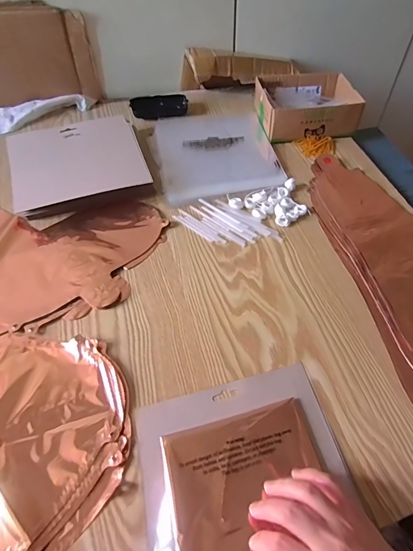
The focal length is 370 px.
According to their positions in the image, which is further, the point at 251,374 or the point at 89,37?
the point at 89,37

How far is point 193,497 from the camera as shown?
1.212 feet

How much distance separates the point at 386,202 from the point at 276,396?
1.233 ft

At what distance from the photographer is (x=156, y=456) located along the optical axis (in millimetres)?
396

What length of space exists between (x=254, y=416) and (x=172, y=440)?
0.087 m

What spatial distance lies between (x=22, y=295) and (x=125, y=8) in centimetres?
53.2

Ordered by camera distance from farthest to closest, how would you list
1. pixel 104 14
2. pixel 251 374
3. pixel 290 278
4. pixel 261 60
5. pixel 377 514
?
1. pixel 261 60
2. pixel 104 14
3. pixel 290 278
4. pixel 251 374
5. pixel 377 514

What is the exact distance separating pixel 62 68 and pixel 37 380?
587 mm

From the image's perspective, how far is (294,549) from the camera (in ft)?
0.986

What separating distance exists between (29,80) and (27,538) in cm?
72.7

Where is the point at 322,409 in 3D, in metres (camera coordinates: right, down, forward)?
(0.130, 0.147, 0.416)

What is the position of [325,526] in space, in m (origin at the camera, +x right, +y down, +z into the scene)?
(0.097, 0.198, 0.308)

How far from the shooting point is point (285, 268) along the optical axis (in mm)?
524

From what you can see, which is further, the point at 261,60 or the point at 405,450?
the point at 261,60

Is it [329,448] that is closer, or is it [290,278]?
[329,448]

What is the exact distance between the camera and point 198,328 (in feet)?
1.565

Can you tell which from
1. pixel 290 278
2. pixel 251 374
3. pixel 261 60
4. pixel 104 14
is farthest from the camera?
pixel 261 60

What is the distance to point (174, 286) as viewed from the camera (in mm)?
512

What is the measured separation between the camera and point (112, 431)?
40.9 centimetres

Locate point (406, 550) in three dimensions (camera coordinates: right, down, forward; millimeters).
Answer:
(244, 329, 459)

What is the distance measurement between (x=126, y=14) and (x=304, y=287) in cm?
59.0

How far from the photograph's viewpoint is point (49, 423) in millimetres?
418

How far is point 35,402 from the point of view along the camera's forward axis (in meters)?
0.430
